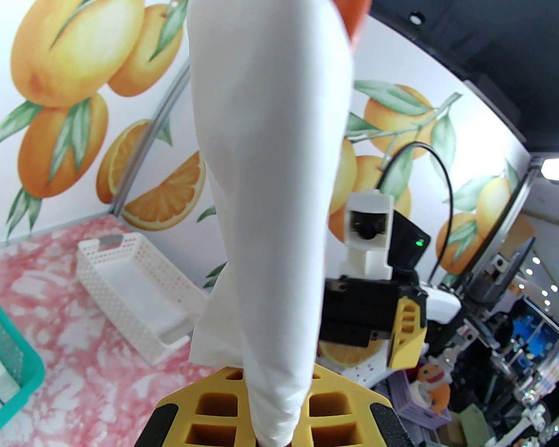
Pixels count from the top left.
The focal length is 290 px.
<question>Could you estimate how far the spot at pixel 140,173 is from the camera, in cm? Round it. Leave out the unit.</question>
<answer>84</answer>
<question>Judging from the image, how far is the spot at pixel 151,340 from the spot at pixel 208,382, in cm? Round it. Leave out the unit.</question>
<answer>46</answer>
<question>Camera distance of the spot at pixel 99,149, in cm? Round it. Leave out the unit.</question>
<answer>64</answer>
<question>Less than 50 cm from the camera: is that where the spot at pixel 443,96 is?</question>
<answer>no</answer>
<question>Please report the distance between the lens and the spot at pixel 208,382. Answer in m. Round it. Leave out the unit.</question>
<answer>0.07</answer>
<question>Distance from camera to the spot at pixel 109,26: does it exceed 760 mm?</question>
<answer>no</answer>
